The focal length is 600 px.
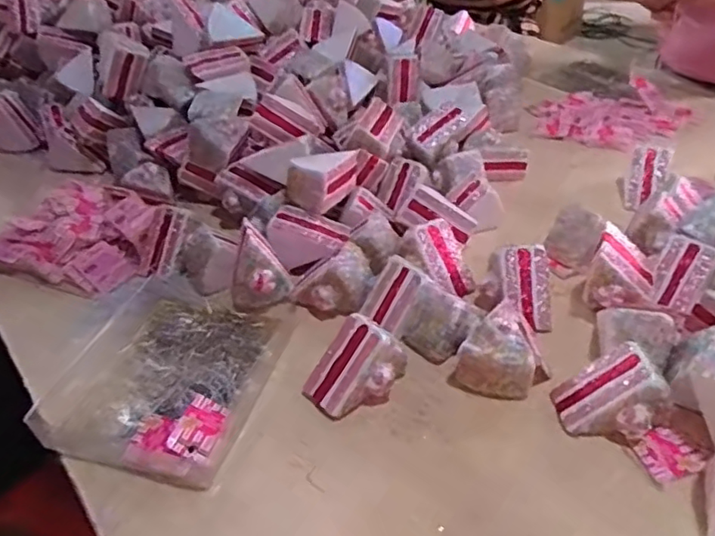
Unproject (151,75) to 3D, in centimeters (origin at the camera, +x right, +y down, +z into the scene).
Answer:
(-32.5, -30.4, 95.2)

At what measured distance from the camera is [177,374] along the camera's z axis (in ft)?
1.894

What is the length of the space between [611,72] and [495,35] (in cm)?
25.5

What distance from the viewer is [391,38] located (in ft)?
3.633

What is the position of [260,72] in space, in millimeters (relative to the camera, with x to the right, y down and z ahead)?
(-147, -297, 912)

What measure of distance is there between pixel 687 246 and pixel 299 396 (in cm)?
42.9

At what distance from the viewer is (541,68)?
1201 mm

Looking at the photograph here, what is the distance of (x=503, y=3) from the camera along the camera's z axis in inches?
64.73

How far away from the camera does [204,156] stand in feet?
2.604

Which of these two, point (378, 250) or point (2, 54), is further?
point (2, 54)

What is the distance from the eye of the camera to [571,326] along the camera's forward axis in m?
0.630

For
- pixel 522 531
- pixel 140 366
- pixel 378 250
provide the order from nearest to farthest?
pixel 522 531 → pixel 140 366 → pixel 378 250

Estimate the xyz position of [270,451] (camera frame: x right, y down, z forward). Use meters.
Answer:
(-0.076, 0.160, 0.523)

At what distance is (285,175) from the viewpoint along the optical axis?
742 millimetres

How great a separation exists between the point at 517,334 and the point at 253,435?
0.252 meters

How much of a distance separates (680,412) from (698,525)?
98 mm

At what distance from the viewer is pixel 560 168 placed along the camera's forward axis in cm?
96.3

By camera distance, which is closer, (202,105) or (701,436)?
(701,436)

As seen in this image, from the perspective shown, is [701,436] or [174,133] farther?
[174,133]

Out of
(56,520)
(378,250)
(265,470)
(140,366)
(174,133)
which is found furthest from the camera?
(56,520)

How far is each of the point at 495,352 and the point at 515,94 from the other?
0.598m

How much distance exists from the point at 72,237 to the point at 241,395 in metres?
0.318

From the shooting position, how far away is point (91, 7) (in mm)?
1010
